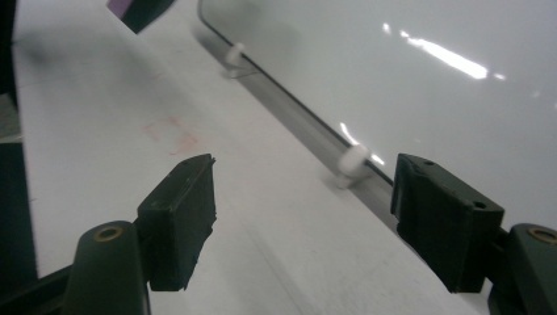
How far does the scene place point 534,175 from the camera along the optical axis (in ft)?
0.465

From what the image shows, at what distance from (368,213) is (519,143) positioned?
3.65 inches

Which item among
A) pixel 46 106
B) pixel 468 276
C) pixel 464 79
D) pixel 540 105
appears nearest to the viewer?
pixel 468 276

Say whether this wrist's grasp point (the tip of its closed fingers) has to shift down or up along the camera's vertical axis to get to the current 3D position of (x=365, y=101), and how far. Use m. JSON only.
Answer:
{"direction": "up", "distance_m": 0.045}

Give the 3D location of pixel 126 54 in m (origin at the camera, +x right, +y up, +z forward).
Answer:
(-0.170, 0.115, 0.319)

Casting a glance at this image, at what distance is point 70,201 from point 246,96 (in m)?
0.167

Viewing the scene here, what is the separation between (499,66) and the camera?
0.514 ft

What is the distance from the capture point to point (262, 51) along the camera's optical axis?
0.876 ft

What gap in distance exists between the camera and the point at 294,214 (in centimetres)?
19.3

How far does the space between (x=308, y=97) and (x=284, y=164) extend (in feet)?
0.187

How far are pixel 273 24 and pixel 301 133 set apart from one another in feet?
0.349

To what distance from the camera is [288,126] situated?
0.254 meters

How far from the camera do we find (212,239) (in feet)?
0.581

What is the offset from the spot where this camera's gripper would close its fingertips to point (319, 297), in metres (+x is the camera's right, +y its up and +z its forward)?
(0.014, -0.071, 0.045)

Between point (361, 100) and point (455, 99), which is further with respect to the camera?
point (361, 100)

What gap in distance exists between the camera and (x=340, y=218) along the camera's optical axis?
19.3 centimetres

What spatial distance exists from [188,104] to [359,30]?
16.0 centimetres

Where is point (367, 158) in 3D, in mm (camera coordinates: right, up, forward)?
(60, -1, 193)

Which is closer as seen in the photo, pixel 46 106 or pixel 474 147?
pixel 474 147

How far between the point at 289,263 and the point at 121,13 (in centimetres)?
20.9

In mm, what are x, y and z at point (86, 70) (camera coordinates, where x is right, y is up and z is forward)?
(-198, 90, 292)

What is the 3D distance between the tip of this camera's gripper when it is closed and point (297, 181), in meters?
0.101

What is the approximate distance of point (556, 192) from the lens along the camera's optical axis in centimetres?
13.7

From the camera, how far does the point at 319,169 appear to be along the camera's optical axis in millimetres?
222

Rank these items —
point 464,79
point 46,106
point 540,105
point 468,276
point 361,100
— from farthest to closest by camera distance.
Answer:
point 46,106
point 361,100
point 464,79
point 540,105
point 468,276

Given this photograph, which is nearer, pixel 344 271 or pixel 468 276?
pixel 468 276

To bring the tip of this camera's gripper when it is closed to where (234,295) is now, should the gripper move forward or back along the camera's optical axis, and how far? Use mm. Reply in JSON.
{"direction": "forward", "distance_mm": 43}
